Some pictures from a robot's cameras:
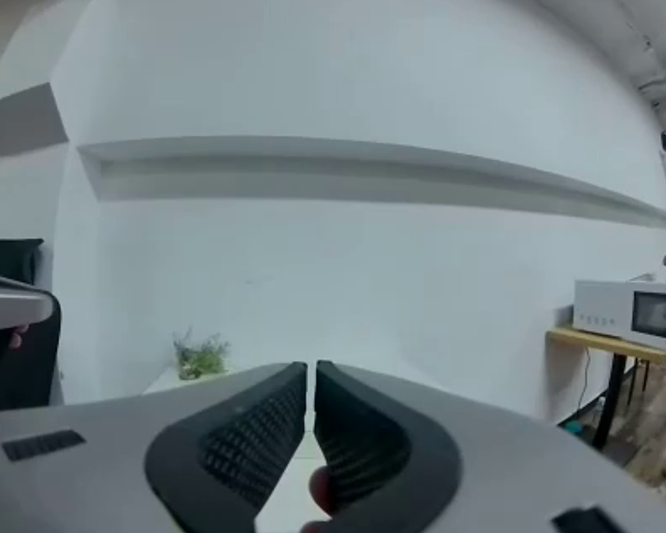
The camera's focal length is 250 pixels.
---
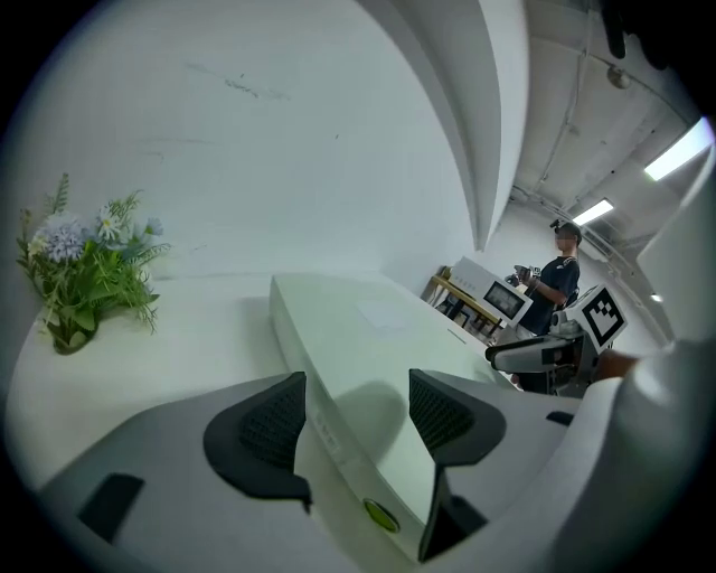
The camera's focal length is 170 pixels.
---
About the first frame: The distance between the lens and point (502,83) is 88.1 centimeters.
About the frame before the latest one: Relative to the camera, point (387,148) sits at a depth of 78.8 centimeters.
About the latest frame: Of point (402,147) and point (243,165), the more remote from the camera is point (402,147).
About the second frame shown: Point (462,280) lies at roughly 122.6 centimeters from the camera.
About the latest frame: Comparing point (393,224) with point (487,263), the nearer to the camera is point (393,224).
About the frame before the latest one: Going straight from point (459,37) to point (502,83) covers 29.0 centimeters.
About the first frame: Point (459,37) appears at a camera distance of 84.5 centimeters.
